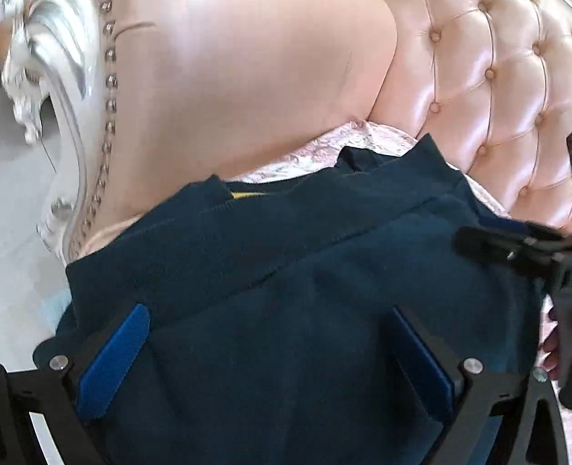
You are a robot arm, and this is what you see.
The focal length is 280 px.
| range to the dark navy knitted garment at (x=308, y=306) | 130 millimetres |
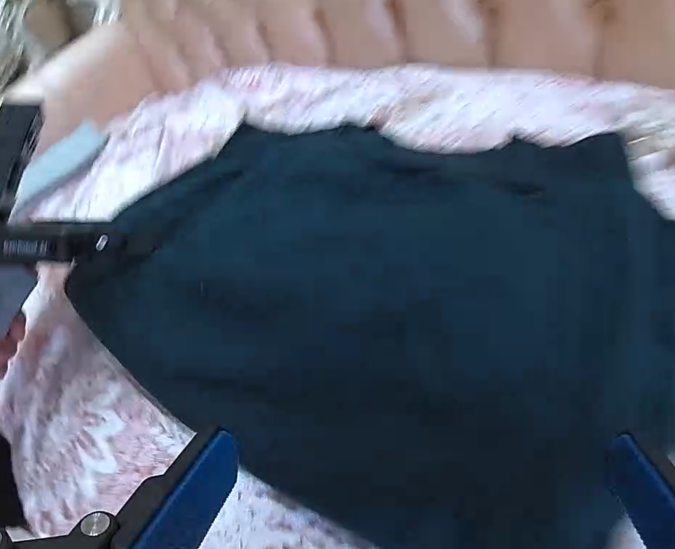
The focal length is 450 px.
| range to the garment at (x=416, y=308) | 202 millimetres |
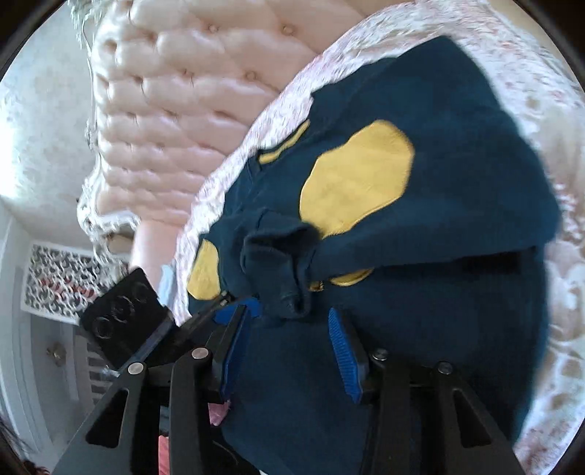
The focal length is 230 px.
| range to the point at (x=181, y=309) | 466 millimetres |
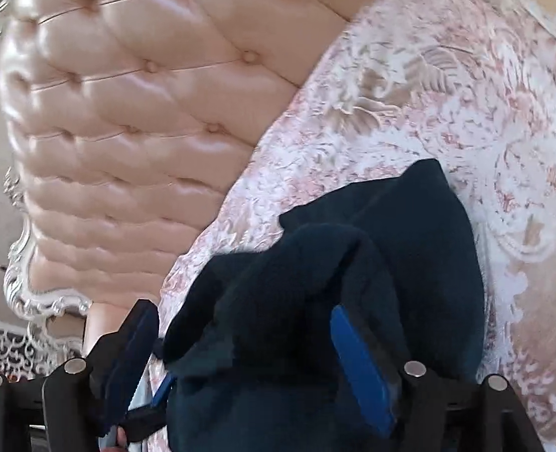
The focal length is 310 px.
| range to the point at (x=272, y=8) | 349 millimetres |
